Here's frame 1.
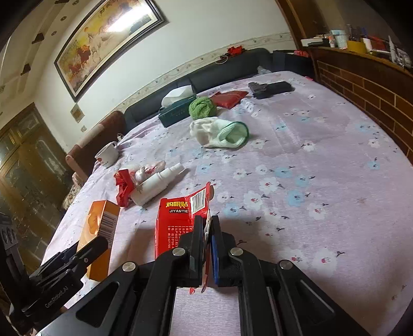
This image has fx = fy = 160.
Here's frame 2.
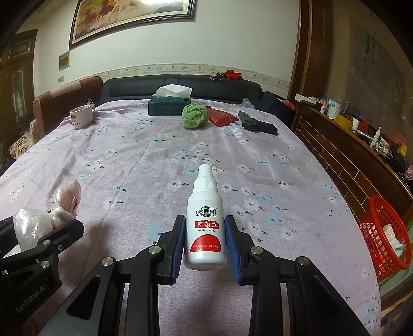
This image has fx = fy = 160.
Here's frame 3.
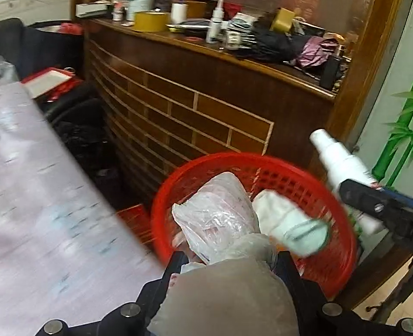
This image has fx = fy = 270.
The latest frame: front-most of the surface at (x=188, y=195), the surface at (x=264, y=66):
the surface at (x=188, y=195)
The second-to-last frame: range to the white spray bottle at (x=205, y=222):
106 mm
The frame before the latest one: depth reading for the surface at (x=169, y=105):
471 mm
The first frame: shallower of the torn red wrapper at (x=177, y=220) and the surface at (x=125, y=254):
the torn red wrapper at (x=177, y=220)
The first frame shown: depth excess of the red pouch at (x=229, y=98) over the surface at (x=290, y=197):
284 mm
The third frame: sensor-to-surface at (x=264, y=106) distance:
541 mm
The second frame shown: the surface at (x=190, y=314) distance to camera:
101 mm
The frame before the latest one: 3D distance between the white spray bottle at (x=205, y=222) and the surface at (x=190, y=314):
90 mm
